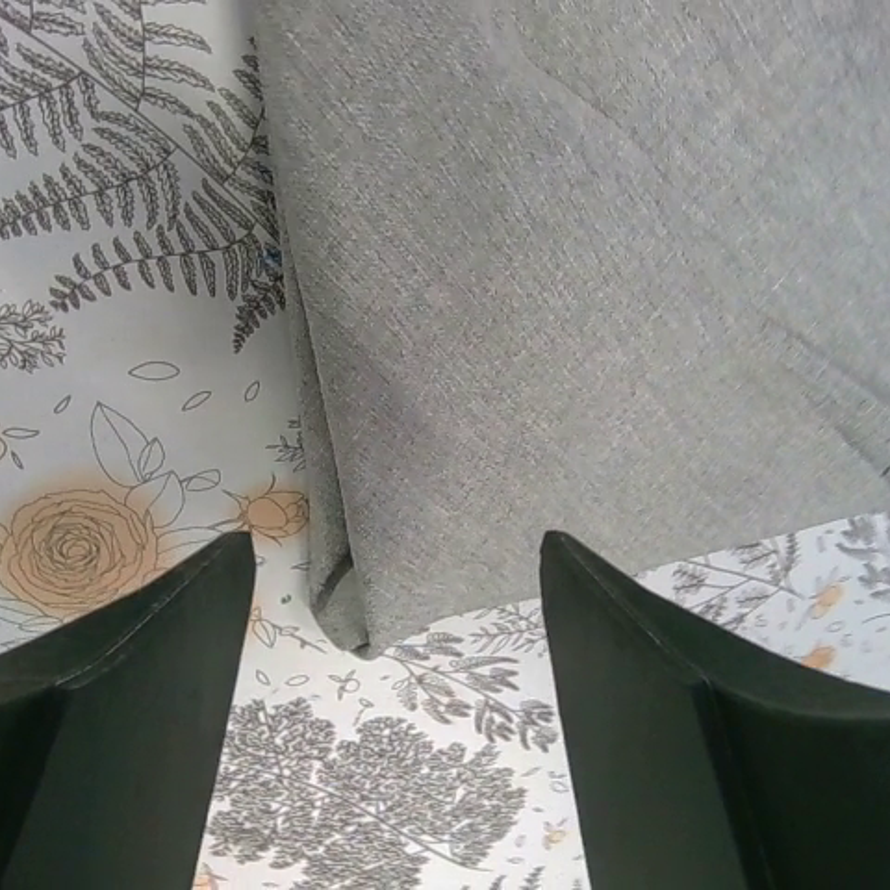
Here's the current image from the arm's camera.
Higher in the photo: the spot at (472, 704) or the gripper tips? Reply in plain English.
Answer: The gripper tips are higher in the photo.
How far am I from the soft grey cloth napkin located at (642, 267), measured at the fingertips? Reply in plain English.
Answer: It's 120mm.
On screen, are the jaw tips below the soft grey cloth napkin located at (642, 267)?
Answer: Yes.
